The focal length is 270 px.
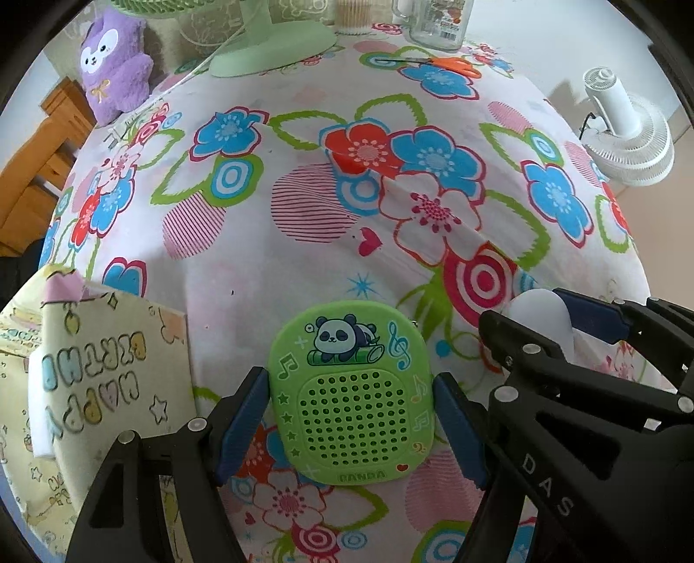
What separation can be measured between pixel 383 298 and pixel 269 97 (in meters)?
0.221

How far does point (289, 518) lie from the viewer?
0.114 meters

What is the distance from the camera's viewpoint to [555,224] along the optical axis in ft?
0.504

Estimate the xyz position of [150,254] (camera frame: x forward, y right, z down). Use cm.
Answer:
(15.2, -14.5, -3.5)

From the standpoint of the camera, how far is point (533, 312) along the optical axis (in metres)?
0.109

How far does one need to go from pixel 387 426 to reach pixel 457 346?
59 millimetres

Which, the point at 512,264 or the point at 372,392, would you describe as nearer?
the point at 372,392

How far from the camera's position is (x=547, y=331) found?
0.347ft

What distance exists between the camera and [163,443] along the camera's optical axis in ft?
0.211

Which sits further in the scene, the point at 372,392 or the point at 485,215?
the point at 485,215

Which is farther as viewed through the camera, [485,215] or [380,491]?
[485,215]

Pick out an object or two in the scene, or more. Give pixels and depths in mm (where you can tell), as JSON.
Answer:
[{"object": "floral tablecloth", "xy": [303, 259], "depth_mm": 148}, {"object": "yellow printed box", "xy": [100, 381]}, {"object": "purple plush", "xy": [115, 65]}, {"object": "glass jar", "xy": [440, 21]}, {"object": "green panda speaker", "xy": [351, 398], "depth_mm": 111}, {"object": "white fan", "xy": [628, 134]}]

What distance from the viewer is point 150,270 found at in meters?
0.149

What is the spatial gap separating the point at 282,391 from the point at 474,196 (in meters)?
0.167

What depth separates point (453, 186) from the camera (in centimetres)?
16.0

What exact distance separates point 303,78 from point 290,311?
241mm

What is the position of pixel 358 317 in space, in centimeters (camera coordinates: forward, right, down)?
(11.5, 0.4, 0.6)

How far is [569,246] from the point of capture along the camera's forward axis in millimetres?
150
